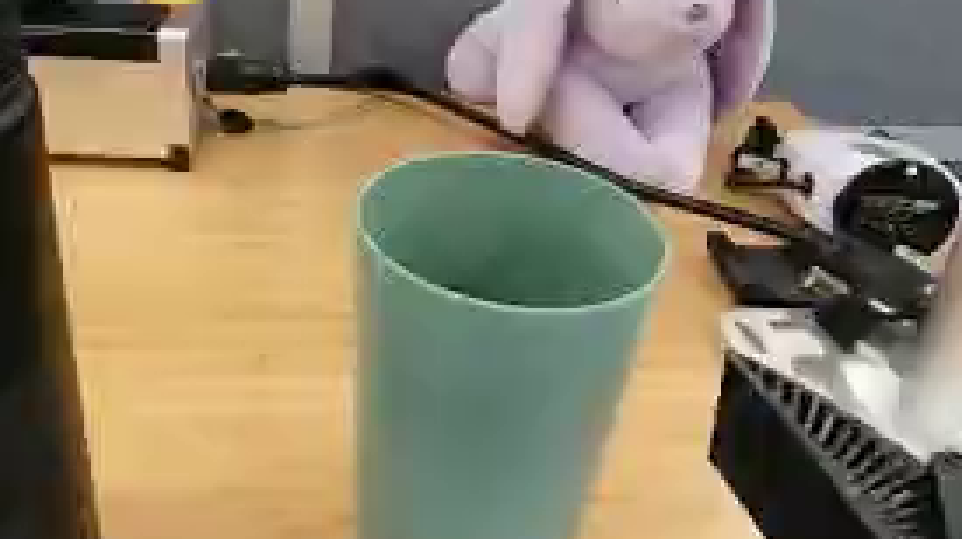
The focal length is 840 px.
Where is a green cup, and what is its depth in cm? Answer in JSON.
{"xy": [508, 267], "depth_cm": 28.2}
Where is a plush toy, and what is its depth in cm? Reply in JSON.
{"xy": [631, 29], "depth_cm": 58.2}
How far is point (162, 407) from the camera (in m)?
0.393
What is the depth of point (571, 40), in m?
0.622
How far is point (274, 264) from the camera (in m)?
0.508
